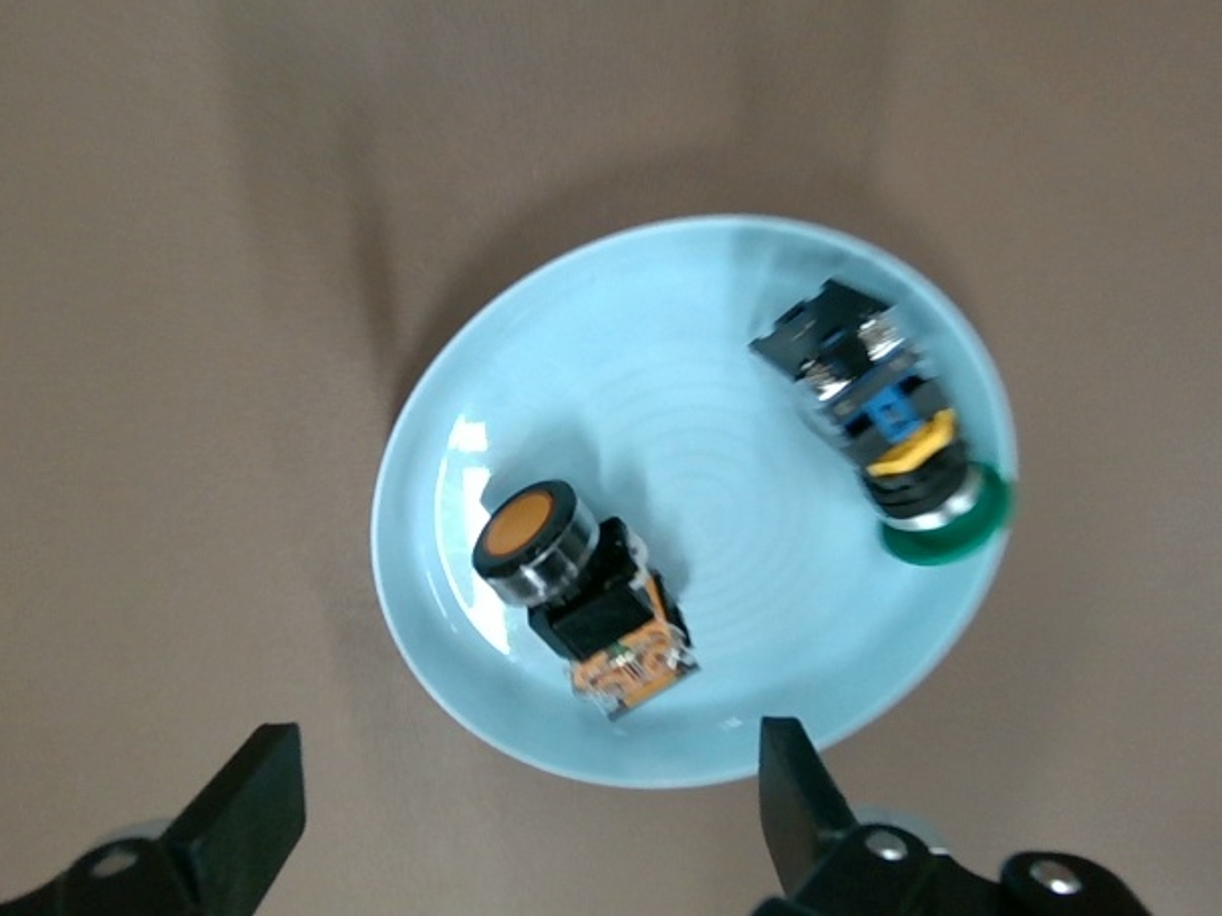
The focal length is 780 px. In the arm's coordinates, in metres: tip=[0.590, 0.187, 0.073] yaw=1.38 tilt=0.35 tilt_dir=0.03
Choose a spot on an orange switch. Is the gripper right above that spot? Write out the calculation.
Orange switch: at (576, 598)
Spot straight below the gripper: (529, 598)
Offset right in the picture ~ 0.012 m
Offset up in the picture ~ -0.005 m
Picture right, in the arm's axes = (cos(yaw), sin(yaw)) = (cos(1.38), sin(1.38)) = (0.190, 0.982)
Picture up, in the arm's axes = (-sin(yaw), cos(yaw)) = (-0.982, 0.190)
Move = offset right * picture right + offset up * picture up = 0.012 * (0.190, 0.982) + (-0.005) * (-0.982, 0.190) = (0.007, 0.011) m
Target = tip + move = (0.590, 0.187) + (0.007, 0.011) = (0.597, 0.198) m
Distance to move = sqrt(0.007**2 + 0.011**2) = 0.013 m
Lined up (within 0.02 m)? 0.013 < 0.02, so yes
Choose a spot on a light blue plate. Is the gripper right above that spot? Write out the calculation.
Light blue plate: at (739, 496)
Spot straight below the gripper: (529, 598)
Offset right in the picture ~ 0.065 m
Offset up in the picture ~ 0.008 m
Picture right, in the arm's axes = (cos(yaw), sin(yaw)) = (cos(1.38), sin(1.38)) = (0.190, 0.982)
Picture up, in the arm's axes = (-sin(yaw), cos(yaw)) = (-0.982, 0.190)
Move = offset right * picture right + offset up * picture up = 0.065 * (0.190, 0.982) + 0.008 * (-0.982, 0.190) = (0.004, 0.065) m
Target = tip + move = (0.590, 0.187) + (0.004, 0.065) = (0.594, 0.252) m
Distance to move = sqrt(0.004**2 + 0.065**2) = 0.065 m
Lined up (within 0.02 m)? 0.065 >= 0.02, so no
